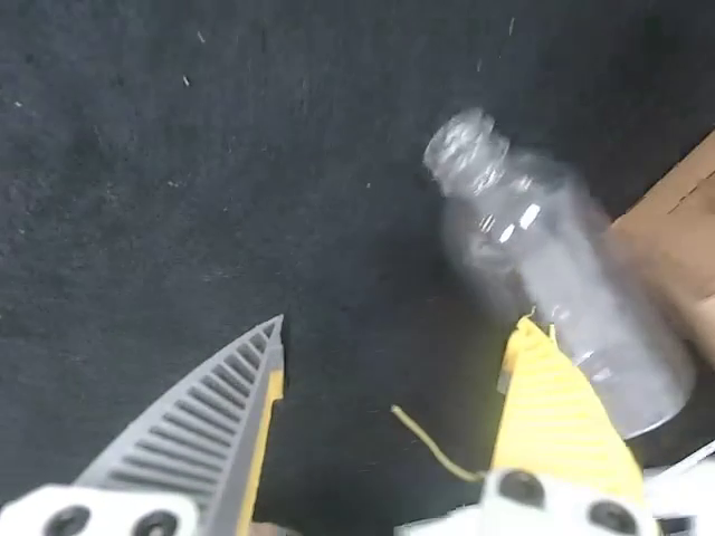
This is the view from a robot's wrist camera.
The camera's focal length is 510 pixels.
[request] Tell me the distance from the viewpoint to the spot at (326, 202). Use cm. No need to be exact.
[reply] 16
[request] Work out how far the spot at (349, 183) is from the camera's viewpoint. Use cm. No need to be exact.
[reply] 16
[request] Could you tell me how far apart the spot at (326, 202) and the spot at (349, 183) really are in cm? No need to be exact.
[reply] 1
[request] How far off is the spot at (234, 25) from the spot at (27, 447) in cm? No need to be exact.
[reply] 17
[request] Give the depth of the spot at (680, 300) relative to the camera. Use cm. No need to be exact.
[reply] 14
